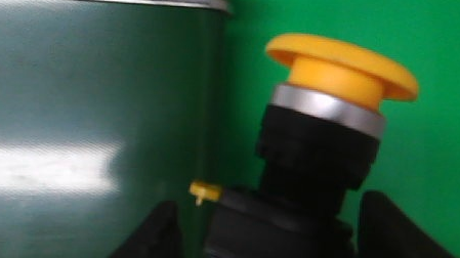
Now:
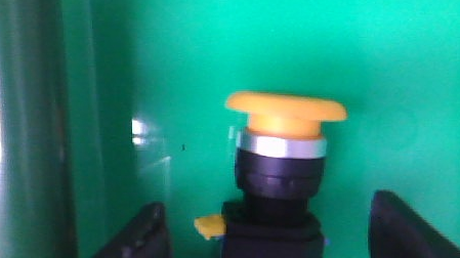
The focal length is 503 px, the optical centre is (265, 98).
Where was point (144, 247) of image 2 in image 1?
on the gripper
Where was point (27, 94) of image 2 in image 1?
[212, 89]
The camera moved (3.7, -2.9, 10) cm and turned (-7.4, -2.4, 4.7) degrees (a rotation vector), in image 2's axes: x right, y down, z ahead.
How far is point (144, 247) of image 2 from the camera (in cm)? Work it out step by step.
Same point in image 1: it moves with the camera, so can't triangulate
Estimated depth ≈ 9.2 cm
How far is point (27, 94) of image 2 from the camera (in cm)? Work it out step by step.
Same point in image 1: (212, 89)
Lens distortion: small
Without the rotation = (212, 89) rotated by (7.4, 2.4, -4.7) degrees = (230, 27)
Parallax in x = 230 - 27 = 203 px
Pixels from centre = 230 - 265 = -35 px
Depth = (focal length * move right - pixels from centre * move ahead) / parallax = (503 * 3.7 - (-35) * 10) / 203 = (1861.1 - (-350)) / 203 = 2211.1 / 203 = 10.9 cm
